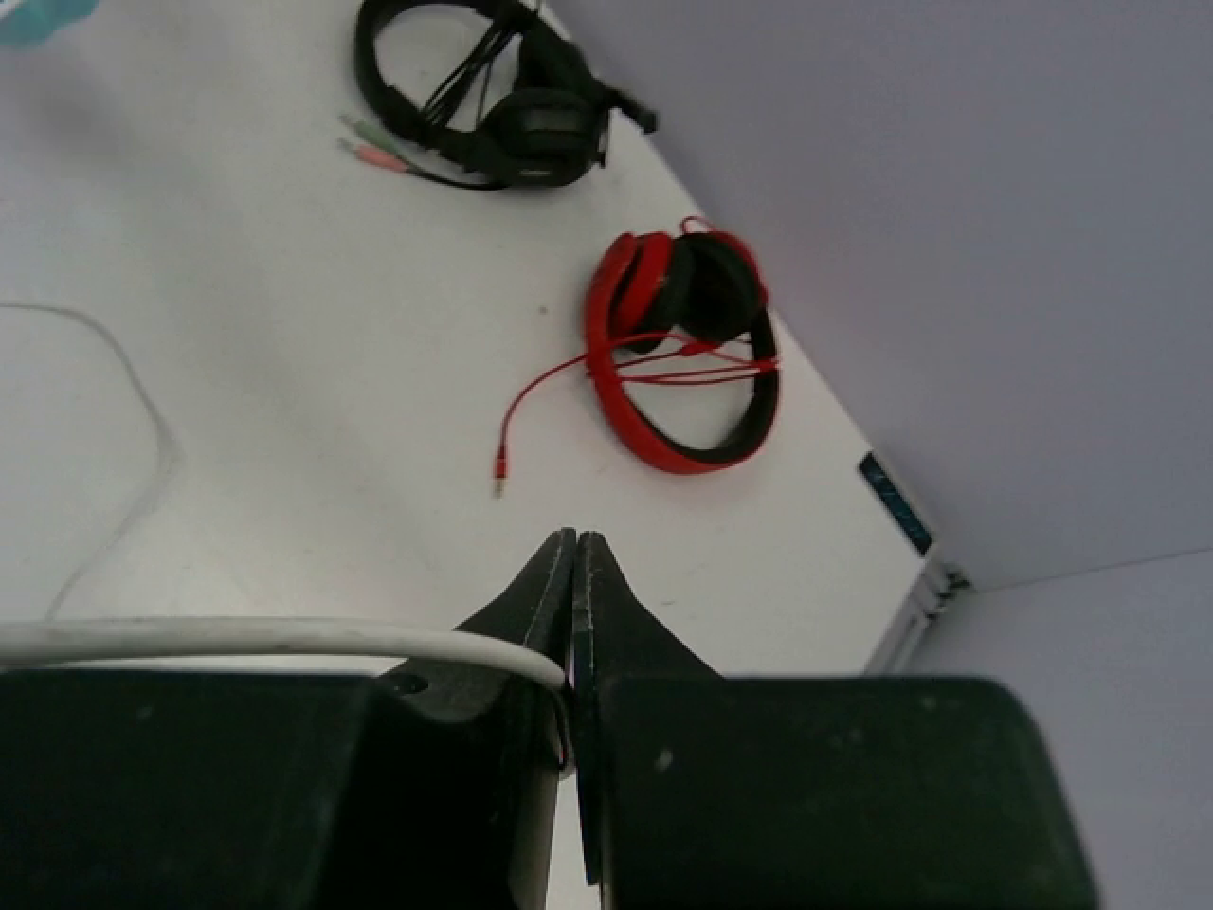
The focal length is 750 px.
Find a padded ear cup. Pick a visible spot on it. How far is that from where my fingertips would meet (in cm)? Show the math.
Where the fingertips would meet: at (575, 549), depth ≈ 14.9 cm
Padded ear cup: at (726, 294), depth ≈ 56.3 cm
Ahead = object depth − fingertip depth = 56.3 − 14.9 = 41.4 cm
Right of the fingertips ≈ 9.7 cm
Down from the fingertips ≈ -14.7 cm
Distance = √(ahead² + right² + down²) = √(41.4² + 9.7² + (-14.7)²) = 45.0 cm
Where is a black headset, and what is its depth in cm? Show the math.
Location: (541, 137)
Opposite edges: (364, 94), (626, 94)
Size in the image = 626 − 364 = 262 px
True size ≈ 19.2 cm
Distance = focal length × true size / size in the image = 750 × 19.2 / 262 = 55.0 cm
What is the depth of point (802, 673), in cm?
57.9
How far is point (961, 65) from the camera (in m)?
0.498
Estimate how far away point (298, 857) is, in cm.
2.9
